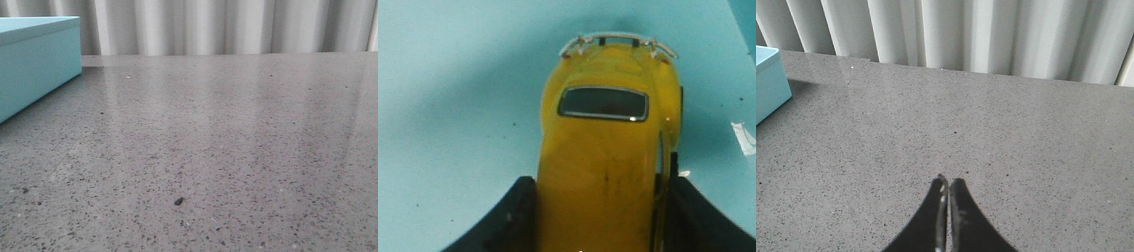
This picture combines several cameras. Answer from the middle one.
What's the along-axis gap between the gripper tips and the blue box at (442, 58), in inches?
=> It's 3 inches.
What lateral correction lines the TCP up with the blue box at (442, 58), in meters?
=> Estimate: 0.07 meters left.
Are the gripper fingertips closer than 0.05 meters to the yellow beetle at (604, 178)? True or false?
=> true
